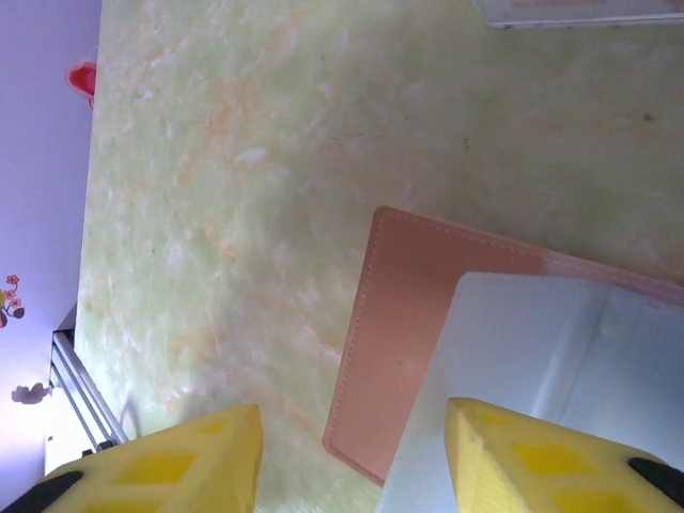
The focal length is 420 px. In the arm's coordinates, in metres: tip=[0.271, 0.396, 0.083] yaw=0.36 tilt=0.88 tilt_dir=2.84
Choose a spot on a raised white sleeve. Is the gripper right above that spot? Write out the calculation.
Raised white sleeve: pixel (534, 353)
Where the gripper would land: (442, 387)
Error right in the picture ≈ 0.021 m
Error up in the picture ≈ 0.009 m
Picture right, in the arm's axes = (cos(yaw), sin(yaw)) = (cos(0.36), sin(0.36)) = (0.936, 0.352)
Picture up, in the arm's axes = (-sin(yaw), cos(yaw)) = (-0.352, 0.936)
Move = error right × picture right + error up × picture up = 0.021 × (0.936, 0.352) + 0.009 × (-0.352, 0.936) = (0.016, 0.016) m
New position = tip + move = (0.271, 0.396) + (0.016, 0.016) = (0.287, 0.412) m
Length of the move = √(0.016² + 0.016²) = 0.023 m
Lined up (within 0.02 m)? 0.023 ≥ 0.02, so no
